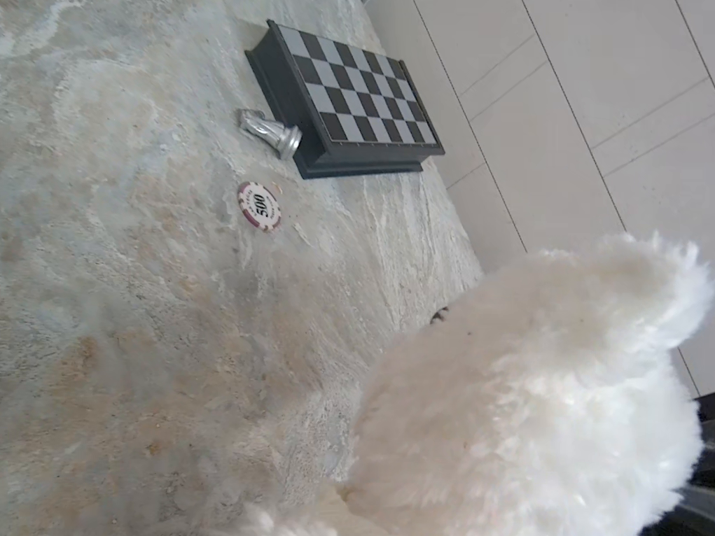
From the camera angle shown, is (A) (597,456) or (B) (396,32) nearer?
(A) (597,456)

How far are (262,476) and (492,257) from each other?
543mm

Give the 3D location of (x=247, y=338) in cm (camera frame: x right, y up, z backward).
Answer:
(-8.0, -4.9, -33.3)

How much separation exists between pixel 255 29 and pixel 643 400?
48.8 centimetres

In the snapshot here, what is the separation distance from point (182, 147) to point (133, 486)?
0.232 m

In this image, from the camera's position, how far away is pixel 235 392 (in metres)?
0.307

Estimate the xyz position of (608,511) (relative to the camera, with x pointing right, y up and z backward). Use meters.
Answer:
(0.068, -0.062, -0.120)

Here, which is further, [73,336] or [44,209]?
[44,209]

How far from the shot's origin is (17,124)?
28.2 cm

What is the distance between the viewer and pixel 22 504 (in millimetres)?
199

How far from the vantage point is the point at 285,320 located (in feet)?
1.204

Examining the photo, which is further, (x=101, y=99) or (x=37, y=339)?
(x=101, y=99)

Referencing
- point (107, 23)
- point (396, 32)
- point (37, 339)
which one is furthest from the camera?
point (396, 32)

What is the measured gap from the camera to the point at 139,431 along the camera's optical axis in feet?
0.824

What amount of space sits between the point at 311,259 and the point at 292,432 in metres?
0.150

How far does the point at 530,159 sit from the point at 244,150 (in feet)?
1.452

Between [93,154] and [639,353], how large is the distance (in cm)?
31.7

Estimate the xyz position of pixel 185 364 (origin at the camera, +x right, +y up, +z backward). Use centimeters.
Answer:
(-10.9, -5.9, -29.0)

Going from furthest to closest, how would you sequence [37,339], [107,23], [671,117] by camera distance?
[671,117]
[107,23]
[37,339]

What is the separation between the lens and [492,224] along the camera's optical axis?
73.7 cm

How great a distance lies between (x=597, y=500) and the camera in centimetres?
12.0

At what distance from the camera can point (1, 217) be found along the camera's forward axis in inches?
9.87

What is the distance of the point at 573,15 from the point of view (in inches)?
25.62
